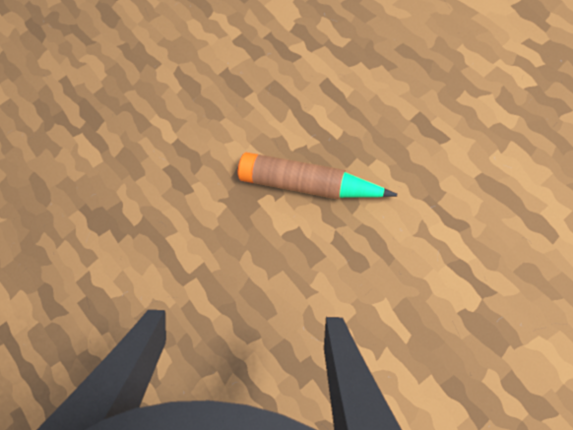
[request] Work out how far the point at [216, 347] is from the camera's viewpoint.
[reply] The point at [216, 347] appears at a camera distance of 27.6 centimetres.
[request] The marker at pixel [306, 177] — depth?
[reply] The camera is separated from the marker at pixel [306, 177] by 28.2 centimetres.
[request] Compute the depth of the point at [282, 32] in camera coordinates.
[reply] In this image, the depth of the point at [282, 32] is roughly 33.6 centimetres.
